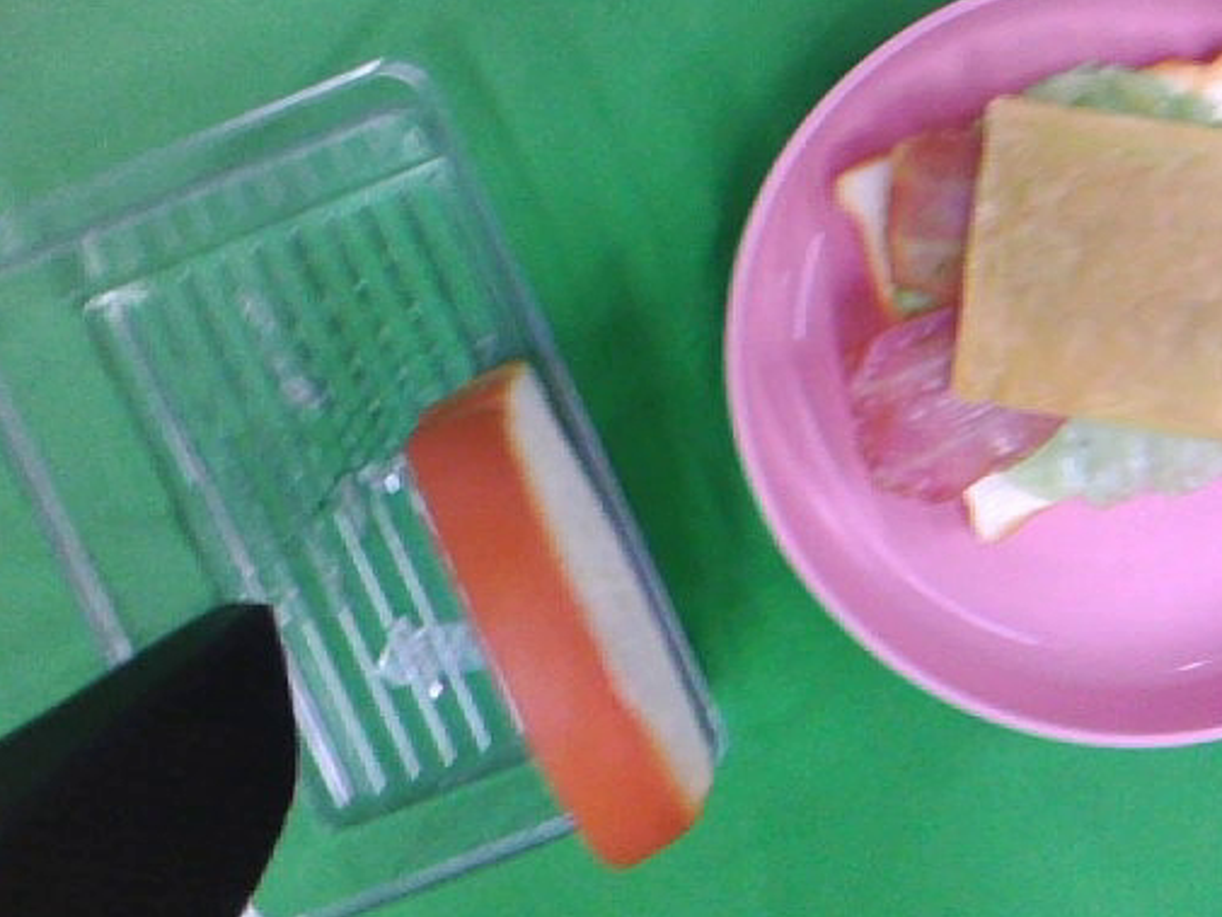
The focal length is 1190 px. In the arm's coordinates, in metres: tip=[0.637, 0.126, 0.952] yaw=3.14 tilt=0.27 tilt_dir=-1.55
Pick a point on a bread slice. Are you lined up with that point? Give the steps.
Bread slice: pixel (586, 666)
Spot straight below the gripper: (753, 420)
Gap right in the image ≈ -0.029 m
Gap up in the image ≈ -0.029 m
Image right, in the arm's axes = (cos(yaw), sin(yaw)) = (cos(3.14), sin(3.14)) = (-1.000, 0.002)
Image up, in the arm's axes = (-sin(yaw), cos(yaw)) = (-0.002, -1.000)
Move = gap right × image right + gap up × image up = -0.029 × (-1.000, 0.002) + (-0.029) × (-0.002, -1.000) = (0.029, 0.029) m
New position = tip + move = (0.637, 0.126) + (0.029, 0.029) = (0.666, 0.155) m
Distance to move = √(0.029² + 0.029²) = 0.041 m
Lined up (within 0.02 m)? 0.041 ≥ 0.02, so no
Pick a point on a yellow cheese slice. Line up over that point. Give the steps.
Yellow cheese slice: pixel (1145, 250)
Spot straight below the gripper: (753, 420)
Gap right in the image ≈ 0.100 m
Gap up in the image ≈ 0.045 m
Image right, in the arm's axes = (cos(yaw), sin(yaw)) = (cos(3.14), sin(3.14)) = (-1.000, 0.002)
Image up, in the arm's axes = (-sin(yaw), cos(yaw)) = (-0.002, -1.000)
Move = gap right × image right + gap up × image up = 0.100 × (-1.000, 0.002) + 0.045 × (-0.002, -1.000) = (-0.100, -0.045) m
New position = tip + move = (0.637, 0.126) + (-0.100, -0.045) = (0.537, 0.081) m
Distance to move = √((-0.100)² + (-0.045)²) = 0.110 m
Lined up already (within 0.02 m)? 0.110 ≥ 0.02, so no
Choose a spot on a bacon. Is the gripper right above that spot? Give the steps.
Bacon: pixel (925, 441)
Spot straight below the gripper: (753, 420)
Gap right in the image ≈ 0.046 m
Gap up in the image ≈ -0.006 m
Image right, in the arm's axes = (cos(yaw), sin(yaw)) = (cos(3.14), sin(3.14)) = (-1.000, 0.002)
Image up, in the arm's axes = (-sin(yaw), cos(yaw)) = (-0.002, -1.000)
Move = gap right × image right + gap up × image up = 0.046 × (-1.000, 0.002) + (-0.006) × (-0.002, -1.000) = (-0.046, 0.006) m
New position = tip + move = (0.637, 0.126) + (-0.046, 0.006) = (0.591, 0.132) m
Distance to move = √((-0.046)² + 0.006²) = 0.046 m
Lined up (within 0.02 m)? 0.046 ≥ 0.02, so no
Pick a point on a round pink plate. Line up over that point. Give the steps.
Round pink plate: pixel (1092, 630)
Spot straight below the gripper: (753, 420)
Gap right in the image ≈ 0.097 m
Gap up in the image ≈ -0.061 m
Image right, in the arm's axes = (cos(yaw), sin(yaw)) = (cos(3.14), sin(3.14)) = (-1.000, 0.002)
Image up, in the arm's axes = (-sin(yaw), cos(yaw)) = (-0.002, -1.000)
Move = gap right × image right + gap up × image up = 0.097 × (-1.000, 0.002) + (-0.061) × (-0.002, -1.000) = (-0.097, 0.061) m
New position = tip + move = (0.637, 0.126) + (-0.097, 0.061) = (0.540, 0.187) m
Distance to move = √((-0.097)² + 0.061²) = 0.115 m
Lined up already (within 0.02 m)? 0.115 ≥ 0.02, so no
